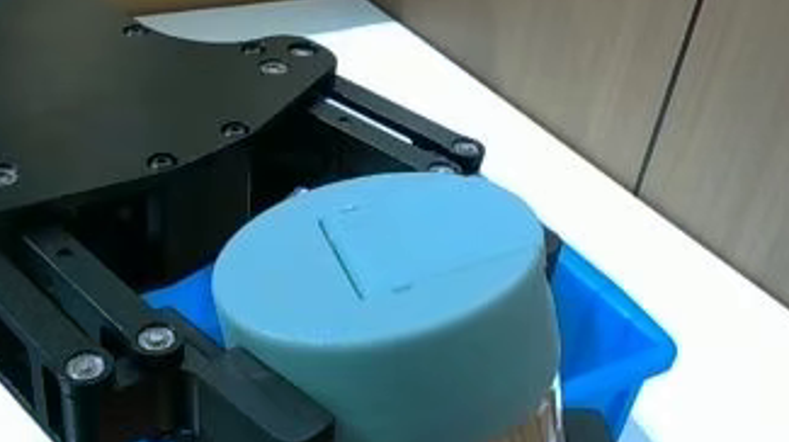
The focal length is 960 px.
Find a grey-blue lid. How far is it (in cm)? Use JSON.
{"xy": [389, 292], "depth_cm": 12.6}
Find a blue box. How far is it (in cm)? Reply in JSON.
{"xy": [610, 341], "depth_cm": 46.7}
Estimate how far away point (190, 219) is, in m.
0.164
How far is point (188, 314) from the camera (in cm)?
47.9
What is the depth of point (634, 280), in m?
0.608
